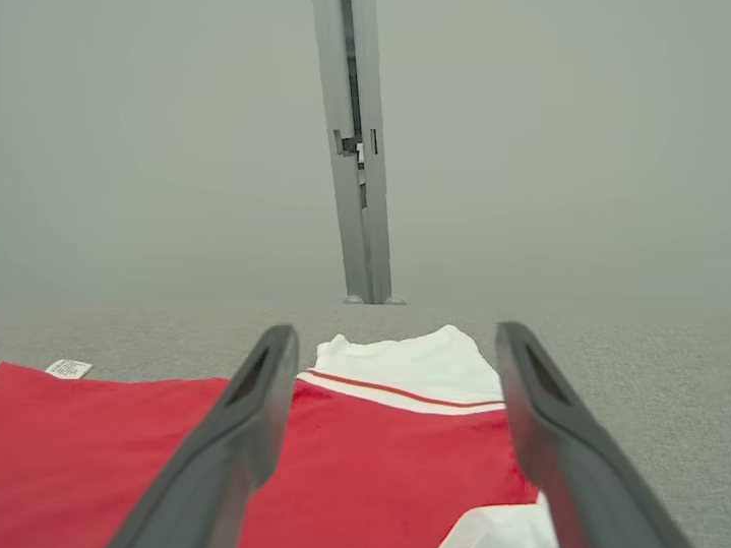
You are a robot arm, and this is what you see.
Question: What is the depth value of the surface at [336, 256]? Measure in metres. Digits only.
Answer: 0.804

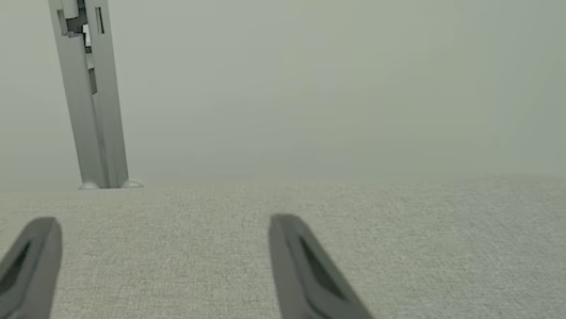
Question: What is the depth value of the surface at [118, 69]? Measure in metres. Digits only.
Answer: 0.715

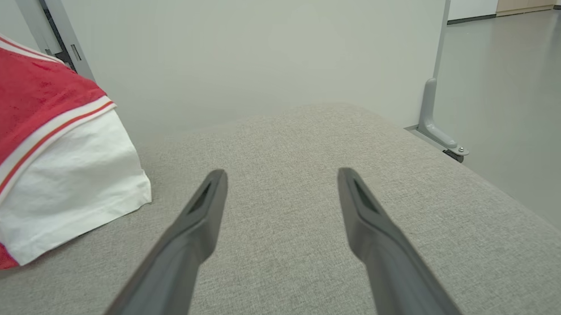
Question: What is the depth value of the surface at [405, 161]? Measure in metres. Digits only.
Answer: 0.326

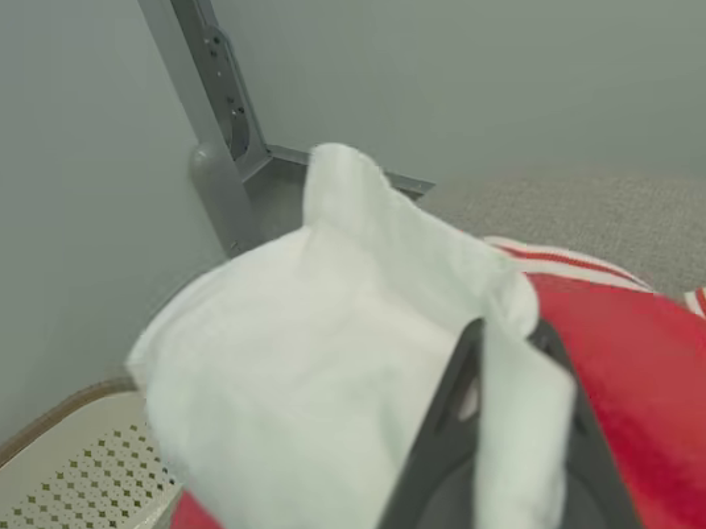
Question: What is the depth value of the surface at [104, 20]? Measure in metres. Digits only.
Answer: 0.501

